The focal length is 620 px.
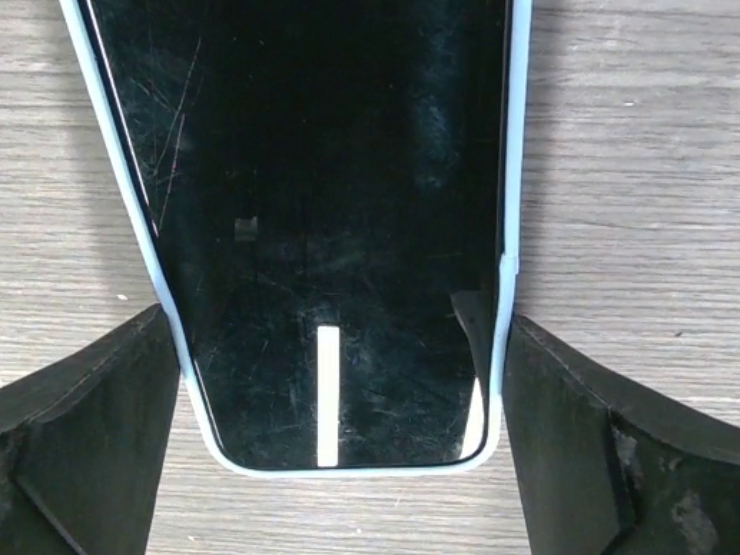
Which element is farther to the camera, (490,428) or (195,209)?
(490,428)

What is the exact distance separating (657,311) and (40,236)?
5.70 inches

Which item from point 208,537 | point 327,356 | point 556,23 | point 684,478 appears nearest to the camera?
point 684,478

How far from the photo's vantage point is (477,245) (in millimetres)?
125

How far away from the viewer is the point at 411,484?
0.190 metres

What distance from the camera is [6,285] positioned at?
14.5 cm

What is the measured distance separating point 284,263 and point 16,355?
8.4 centimetres

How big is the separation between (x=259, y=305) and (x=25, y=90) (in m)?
0.063

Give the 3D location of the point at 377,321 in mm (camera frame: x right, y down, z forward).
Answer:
(1, 9, 135)

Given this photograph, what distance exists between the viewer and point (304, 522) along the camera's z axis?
0.663 ft

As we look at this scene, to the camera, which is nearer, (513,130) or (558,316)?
(513,130)

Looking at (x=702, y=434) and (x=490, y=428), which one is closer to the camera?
(x=702, y=434)

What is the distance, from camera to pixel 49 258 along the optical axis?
0.462 ft

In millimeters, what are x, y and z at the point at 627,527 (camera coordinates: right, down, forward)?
(33, 32, 80)

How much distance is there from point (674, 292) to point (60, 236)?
0.142 metres

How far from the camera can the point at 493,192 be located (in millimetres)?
119

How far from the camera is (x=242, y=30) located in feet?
0.333

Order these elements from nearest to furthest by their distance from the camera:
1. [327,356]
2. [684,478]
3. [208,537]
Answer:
[684,478] < [327,356] < [208,537]

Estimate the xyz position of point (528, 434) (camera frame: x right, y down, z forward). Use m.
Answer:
(0.031, 0.030, 0.123)

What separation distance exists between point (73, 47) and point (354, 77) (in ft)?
0.176

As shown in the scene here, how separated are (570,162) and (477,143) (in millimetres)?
25

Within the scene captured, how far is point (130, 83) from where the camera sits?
0.349ft

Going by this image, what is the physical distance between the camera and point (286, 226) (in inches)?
4.81
